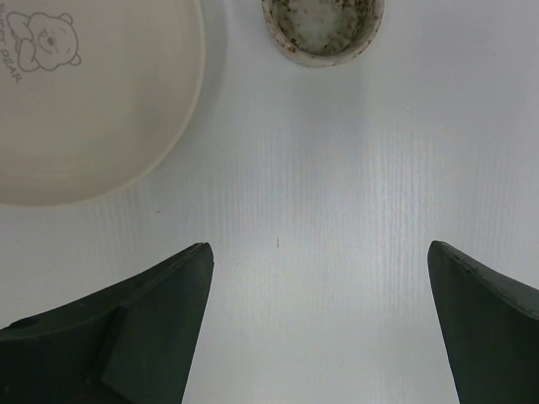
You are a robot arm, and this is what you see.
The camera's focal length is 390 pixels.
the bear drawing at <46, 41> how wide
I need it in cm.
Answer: 3.5 centimetres
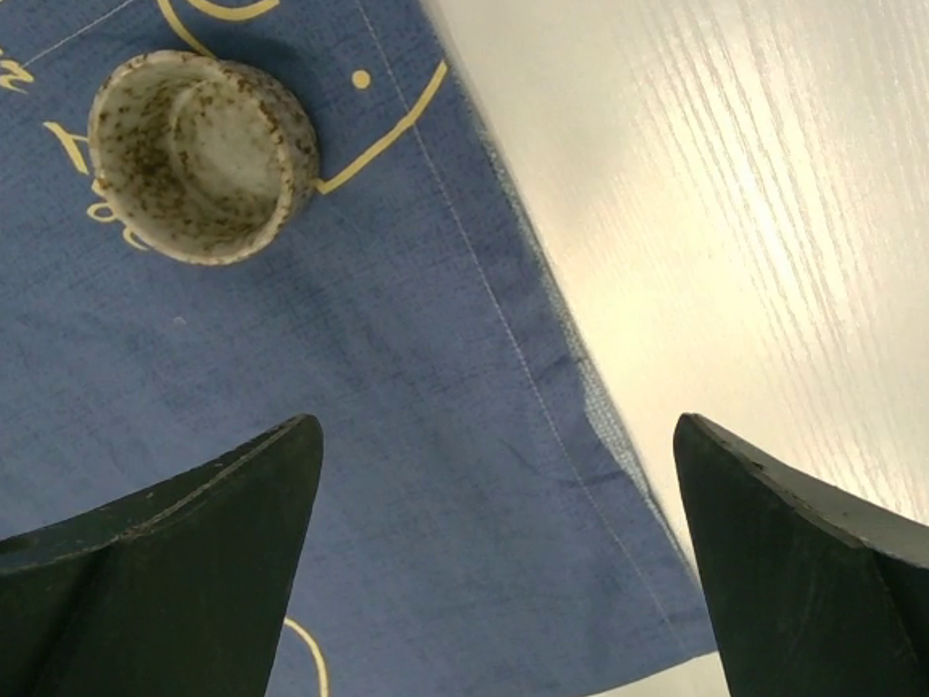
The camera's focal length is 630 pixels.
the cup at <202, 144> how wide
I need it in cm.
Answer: 7.3 centimetres
